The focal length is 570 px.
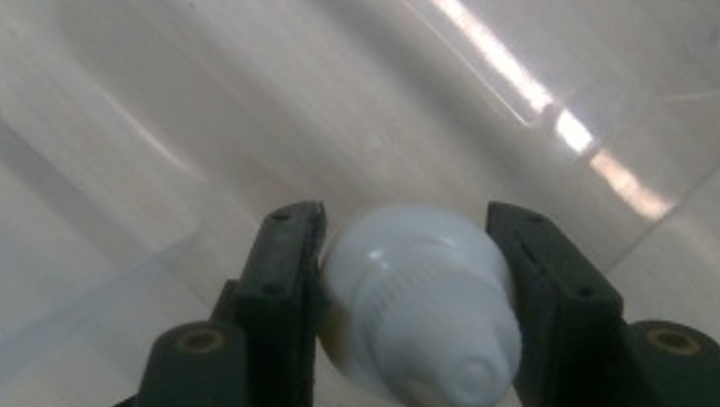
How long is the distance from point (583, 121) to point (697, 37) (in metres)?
0.037

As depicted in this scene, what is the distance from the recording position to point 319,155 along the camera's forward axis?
0.162 m

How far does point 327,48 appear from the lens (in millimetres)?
157

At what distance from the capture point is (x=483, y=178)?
0.532ft

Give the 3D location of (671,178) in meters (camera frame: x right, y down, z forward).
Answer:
(0.088, -0.007, 0.161)

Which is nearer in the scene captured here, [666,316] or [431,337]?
[431,337]

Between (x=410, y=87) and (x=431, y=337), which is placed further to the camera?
(x=410, y=87)

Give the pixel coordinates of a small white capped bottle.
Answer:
[421, 309]

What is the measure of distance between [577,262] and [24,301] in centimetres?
16.3

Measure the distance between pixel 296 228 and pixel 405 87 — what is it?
0.245 feet

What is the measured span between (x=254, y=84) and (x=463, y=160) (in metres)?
0.063

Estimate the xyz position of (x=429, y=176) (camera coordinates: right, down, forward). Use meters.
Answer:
(0.020, -0.008, 0.162)

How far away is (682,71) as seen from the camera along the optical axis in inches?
6.15

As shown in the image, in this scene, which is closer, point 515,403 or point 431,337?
point 431,337

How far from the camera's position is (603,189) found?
16.2 centimetres

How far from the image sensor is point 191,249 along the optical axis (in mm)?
167

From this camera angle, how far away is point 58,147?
0.163 meters

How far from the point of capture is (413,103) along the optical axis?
6.26 inches
